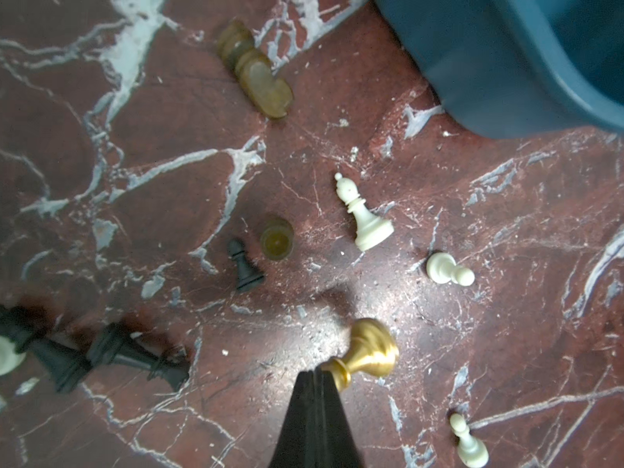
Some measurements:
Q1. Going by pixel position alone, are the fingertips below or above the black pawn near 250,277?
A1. below

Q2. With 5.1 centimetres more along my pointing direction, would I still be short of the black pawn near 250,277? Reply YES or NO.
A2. NO

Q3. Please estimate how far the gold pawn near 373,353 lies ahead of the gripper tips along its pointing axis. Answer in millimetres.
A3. 15

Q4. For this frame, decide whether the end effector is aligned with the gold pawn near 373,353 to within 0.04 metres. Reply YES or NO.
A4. YES

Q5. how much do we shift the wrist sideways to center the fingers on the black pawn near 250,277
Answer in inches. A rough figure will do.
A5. left: 1

